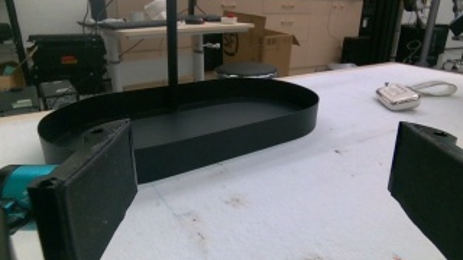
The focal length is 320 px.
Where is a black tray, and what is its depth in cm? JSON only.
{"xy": [239, 116], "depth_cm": 38.4}
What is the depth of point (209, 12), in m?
2.50
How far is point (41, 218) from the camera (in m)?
0.06
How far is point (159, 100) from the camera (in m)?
0.39
